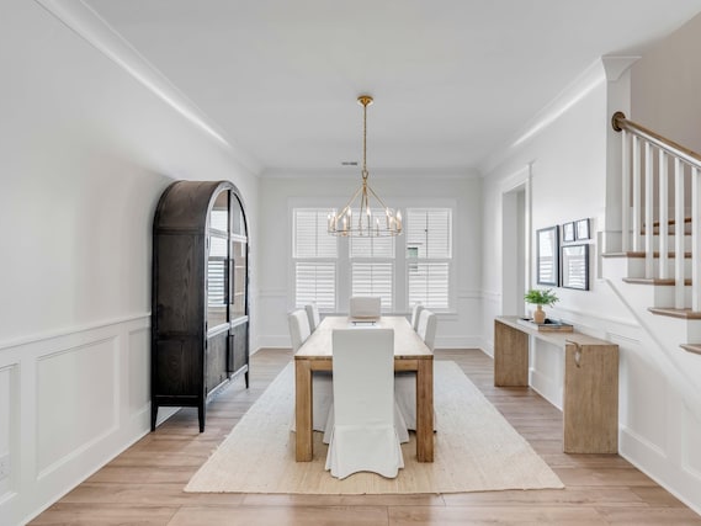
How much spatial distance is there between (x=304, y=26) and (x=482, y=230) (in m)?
4.82

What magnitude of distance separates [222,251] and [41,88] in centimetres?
187

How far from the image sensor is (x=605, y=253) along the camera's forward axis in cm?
308

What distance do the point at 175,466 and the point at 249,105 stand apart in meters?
3.00

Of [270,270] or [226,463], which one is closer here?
[226,463]

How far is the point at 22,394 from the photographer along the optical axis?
233 cm

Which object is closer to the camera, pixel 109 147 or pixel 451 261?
pixel 109 147

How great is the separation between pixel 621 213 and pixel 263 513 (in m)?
3.00

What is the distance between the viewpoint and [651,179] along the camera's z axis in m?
2.73

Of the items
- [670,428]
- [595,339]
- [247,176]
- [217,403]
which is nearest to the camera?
[670,428]

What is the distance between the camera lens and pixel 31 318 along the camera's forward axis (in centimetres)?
240

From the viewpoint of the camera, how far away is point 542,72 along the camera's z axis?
3.38 metres

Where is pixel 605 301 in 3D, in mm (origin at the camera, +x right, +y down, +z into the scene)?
(1877, 280, 3323)

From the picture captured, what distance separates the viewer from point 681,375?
91.0 inches

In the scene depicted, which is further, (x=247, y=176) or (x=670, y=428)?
(x=247, y=176)

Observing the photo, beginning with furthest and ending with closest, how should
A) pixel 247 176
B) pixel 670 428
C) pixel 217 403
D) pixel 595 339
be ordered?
pixel 247 176, pixel 217 403, pixel 595 339, pixel 670 428

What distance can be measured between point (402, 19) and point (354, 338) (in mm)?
1919

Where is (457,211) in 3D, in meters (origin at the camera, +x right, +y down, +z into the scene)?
(1.64, -0.79, 6.99)

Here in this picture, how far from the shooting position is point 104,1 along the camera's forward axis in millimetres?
2563

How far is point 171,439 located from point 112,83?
2548 mm

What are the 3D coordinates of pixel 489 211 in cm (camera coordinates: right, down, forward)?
(199, -74, 651)

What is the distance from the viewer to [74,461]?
2.75m

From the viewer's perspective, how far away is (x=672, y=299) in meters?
2.46
